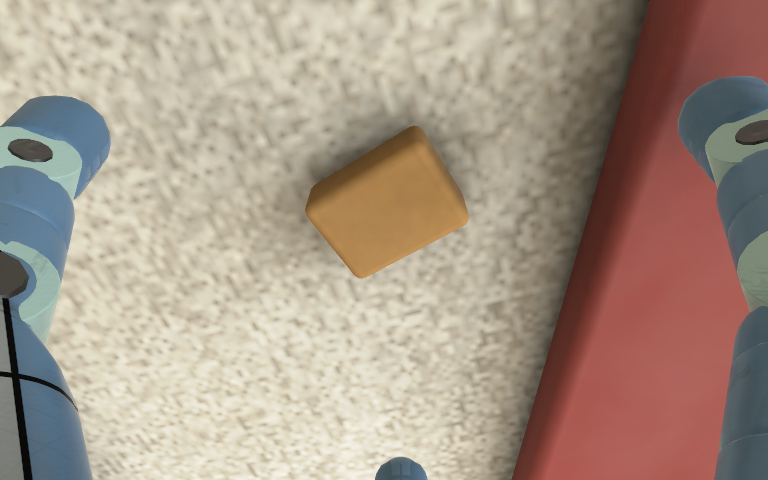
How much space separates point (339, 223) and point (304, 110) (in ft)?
0.113

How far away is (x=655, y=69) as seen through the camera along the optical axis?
0.415 feet

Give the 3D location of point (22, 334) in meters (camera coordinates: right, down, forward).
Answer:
(-0.044, 0.012, 0.063)

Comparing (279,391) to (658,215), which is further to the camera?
(279,391)

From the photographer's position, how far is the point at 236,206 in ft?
0.544

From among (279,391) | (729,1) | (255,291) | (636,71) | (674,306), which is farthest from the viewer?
(279,391)

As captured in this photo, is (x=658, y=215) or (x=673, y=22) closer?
(x=673, y=22)

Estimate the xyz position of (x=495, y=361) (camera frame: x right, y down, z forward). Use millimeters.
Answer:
(43, 47, 199)

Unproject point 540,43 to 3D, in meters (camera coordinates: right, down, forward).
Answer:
(0.042, -0.053, 0.140)

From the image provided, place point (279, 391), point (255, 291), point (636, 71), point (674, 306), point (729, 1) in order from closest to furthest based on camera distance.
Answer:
point (729, 1) < point (636, 71) < point (674, 306) < point (255, 291) < point (279, 391)

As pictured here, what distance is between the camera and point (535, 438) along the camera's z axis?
20.0 centimetres

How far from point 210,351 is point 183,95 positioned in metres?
0.098

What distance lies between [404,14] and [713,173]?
0.084 metres

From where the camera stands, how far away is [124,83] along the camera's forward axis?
14.6cm

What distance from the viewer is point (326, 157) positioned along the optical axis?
0.157 m

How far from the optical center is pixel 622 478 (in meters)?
0.200

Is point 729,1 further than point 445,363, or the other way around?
point 445,363

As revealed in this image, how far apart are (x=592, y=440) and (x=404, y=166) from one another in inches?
5.01

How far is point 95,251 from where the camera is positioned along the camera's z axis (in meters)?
0.175

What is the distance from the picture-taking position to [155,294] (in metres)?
0.184

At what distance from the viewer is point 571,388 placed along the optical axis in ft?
0.578

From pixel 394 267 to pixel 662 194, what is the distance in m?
0.084

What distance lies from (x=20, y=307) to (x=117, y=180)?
106mm
